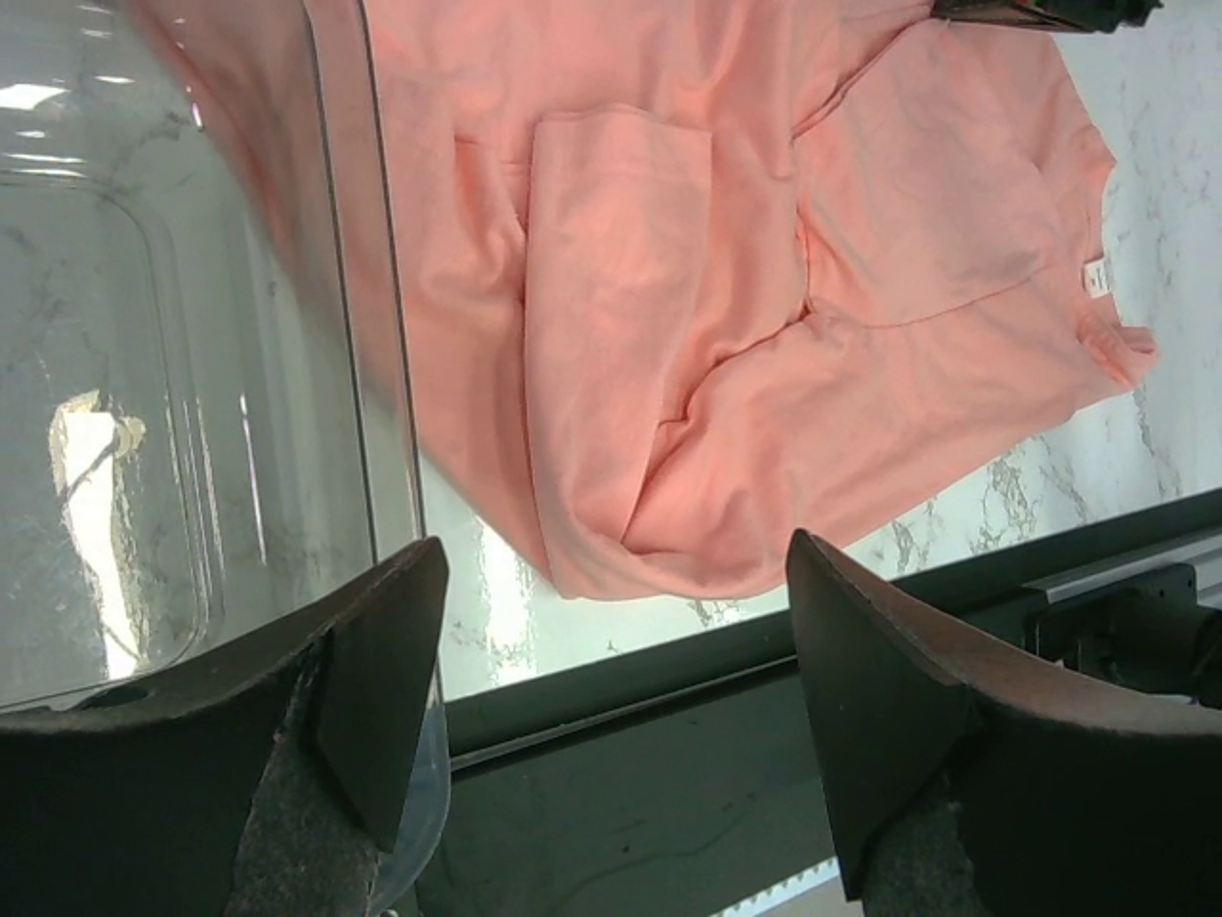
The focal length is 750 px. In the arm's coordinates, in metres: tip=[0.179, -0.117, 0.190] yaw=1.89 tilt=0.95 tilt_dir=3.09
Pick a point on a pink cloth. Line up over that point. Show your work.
Pink cloth: at (745, 256)
Spot straight below the gripper: (422, 501)
Gap right in the image ≈ 0.155 m
Gap up in the image ≈ 0.116 m
Image right, in the arm's axes = (cos(yaw), sin(yaw)) = (cos(1.89), sin(1.89)) = (-0.314, 0.949)
Image up, in the arm's axes = (-sin(yaw), cos(yaw)) = (-0.949, -0.314)
Move = gap right × image right + gap up × image up = 0.155 × (-0.314, 0.949) + 0.116 × (-0.949, -0.314) = (-0.159, 0.111) m
Target = tip + move = (0.179, -0.117) + (-0.159, 0.111) = (0.020, -0.006) m
Distance to move = √((-0.159)² + 0.111²) = 0.194 m
Lined up before the move (within 0.02 m)? 0.194 ≥ 0.02, so no
